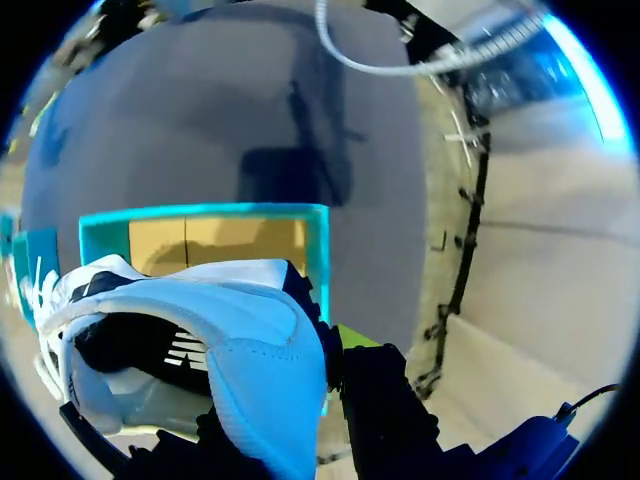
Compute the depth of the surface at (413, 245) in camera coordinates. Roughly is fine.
39 centimeters
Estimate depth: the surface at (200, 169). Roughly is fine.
31 centimeters
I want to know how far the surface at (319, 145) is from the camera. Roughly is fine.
34 centimeters
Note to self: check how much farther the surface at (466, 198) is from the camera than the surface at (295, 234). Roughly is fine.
92 centimeters
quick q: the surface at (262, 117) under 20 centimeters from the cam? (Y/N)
N
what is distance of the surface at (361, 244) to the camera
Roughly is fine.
37 centimeters
